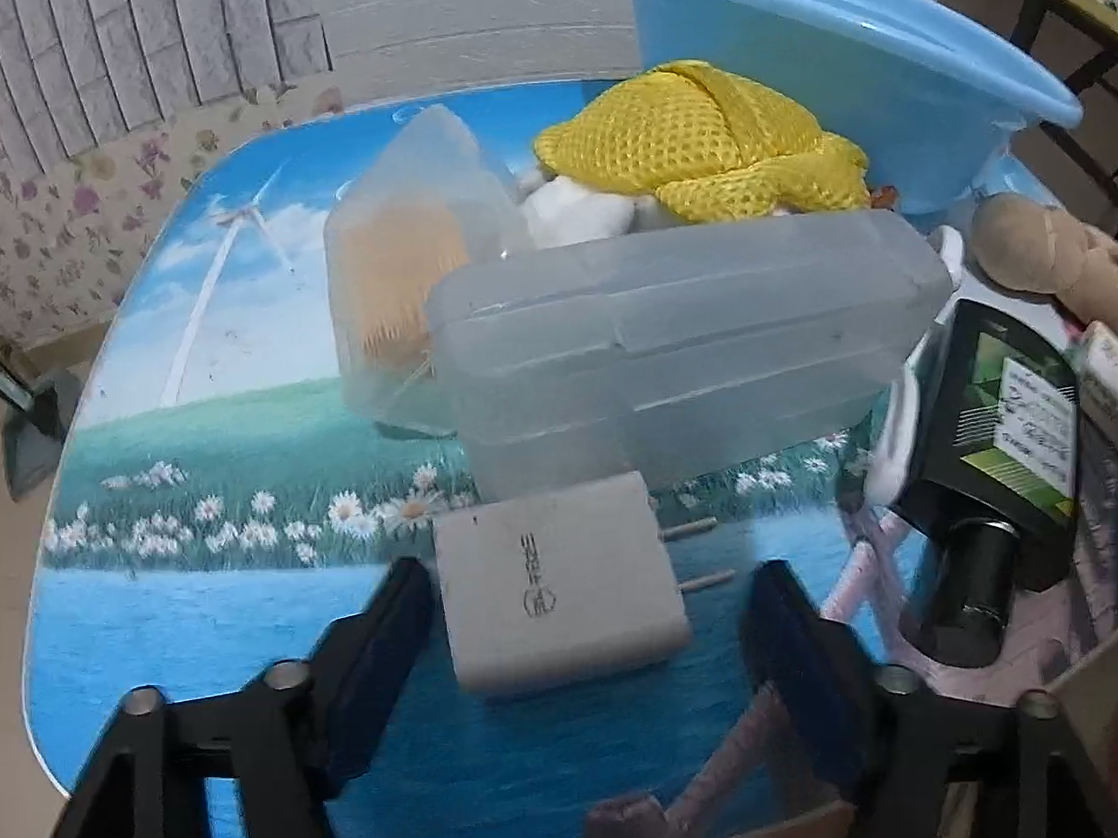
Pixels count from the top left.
Operator: Which of the white charger or the plush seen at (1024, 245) would a right-to-left scan of the image pass over first?
[A] the plush [B] the white charger
Robot: A
Operator: If a robot sorting these two by position mixed up its rule and ordered them left-to-right instead of right-to-left, which comes first, the white charger or the plush?
[A] the plush [B] the white charger
Robot: B
Operator: Someone says the white charger is nearer to the camera than the plush. Are they right?
[A] yes [B] no
Robot: A
Operator: For which would a laser rangefinder at the camera measure a shorter light flight time: the plush or the white charger?
[A] the plush [B] the white charger
Robot: B
